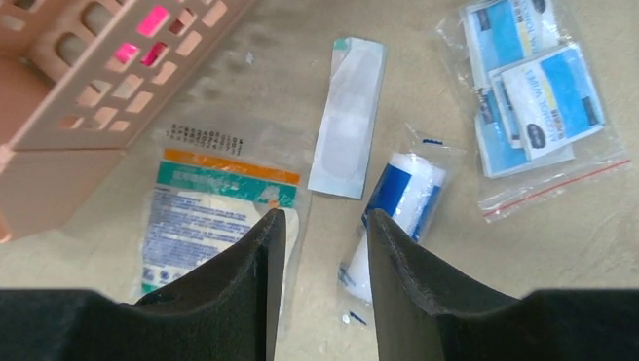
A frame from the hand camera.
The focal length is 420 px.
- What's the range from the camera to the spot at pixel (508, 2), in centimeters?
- roughly 22.1 centimeters
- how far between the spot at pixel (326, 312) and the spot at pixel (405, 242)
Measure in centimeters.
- roughly 16.0 centimeters
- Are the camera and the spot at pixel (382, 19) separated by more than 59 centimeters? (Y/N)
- N
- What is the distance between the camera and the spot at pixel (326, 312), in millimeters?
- roughly 256 millimeters
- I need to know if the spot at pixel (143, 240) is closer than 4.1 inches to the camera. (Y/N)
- N
